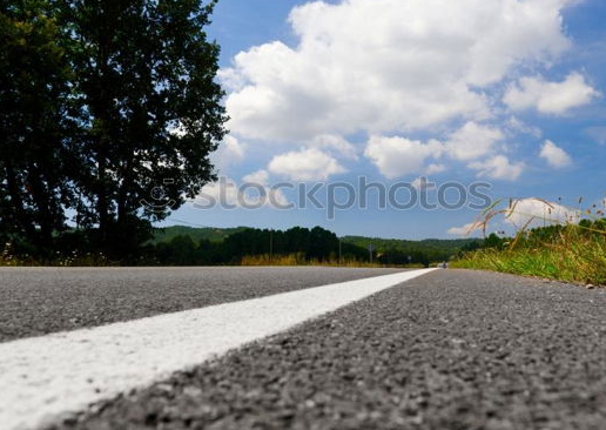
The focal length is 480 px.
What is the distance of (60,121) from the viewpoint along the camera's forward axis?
48.6 ft

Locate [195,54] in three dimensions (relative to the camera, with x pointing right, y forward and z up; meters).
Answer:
(-3.90, 17.36, 5.85)

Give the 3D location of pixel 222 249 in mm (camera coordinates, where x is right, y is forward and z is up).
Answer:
(-7903, 47676, -3383)

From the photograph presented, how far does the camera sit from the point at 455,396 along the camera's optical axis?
2.74 ft

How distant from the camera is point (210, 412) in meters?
0.75

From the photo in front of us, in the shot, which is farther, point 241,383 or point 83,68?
point 83,68

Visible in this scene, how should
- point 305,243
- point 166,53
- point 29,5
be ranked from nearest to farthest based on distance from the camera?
point 29,5
point 166,53
point 305,243

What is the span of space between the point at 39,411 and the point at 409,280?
17.1 ft

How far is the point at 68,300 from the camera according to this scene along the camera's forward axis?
2.44m

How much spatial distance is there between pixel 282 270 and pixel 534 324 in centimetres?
654

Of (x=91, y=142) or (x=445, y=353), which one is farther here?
(x=91, y=142)

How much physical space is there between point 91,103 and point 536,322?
663 inches

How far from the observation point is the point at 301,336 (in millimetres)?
1432

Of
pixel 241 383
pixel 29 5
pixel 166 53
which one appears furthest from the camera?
pixel 166 53

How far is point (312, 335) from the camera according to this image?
1.46 m

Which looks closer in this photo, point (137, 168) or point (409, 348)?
point (409, 348)

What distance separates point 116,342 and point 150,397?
21.4 inches

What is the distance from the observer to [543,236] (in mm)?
7413

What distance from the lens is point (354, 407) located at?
0.79 meters

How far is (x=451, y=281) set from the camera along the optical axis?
16.2 feet

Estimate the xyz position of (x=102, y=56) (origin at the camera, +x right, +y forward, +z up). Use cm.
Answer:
(-681, 1633, 539)

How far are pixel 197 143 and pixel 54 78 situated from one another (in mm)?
4831

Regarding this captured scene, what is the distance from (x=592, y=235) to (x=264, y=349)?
509 centimetres
